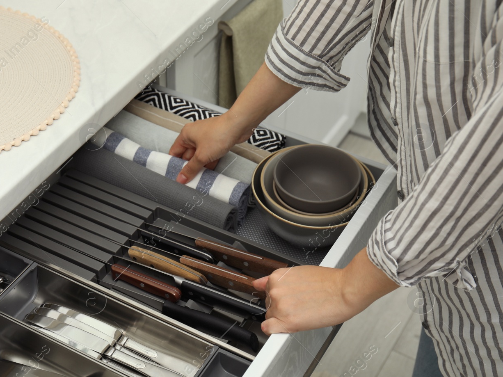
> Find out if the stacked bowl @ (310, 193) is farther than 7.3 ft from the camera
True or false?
False
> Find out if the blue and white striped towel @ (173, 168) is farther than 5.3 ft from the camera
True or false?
False
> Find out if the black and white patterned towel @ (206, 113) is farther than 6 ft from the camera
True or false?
False
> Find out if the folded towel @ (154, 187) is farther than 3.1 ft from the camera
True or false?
True
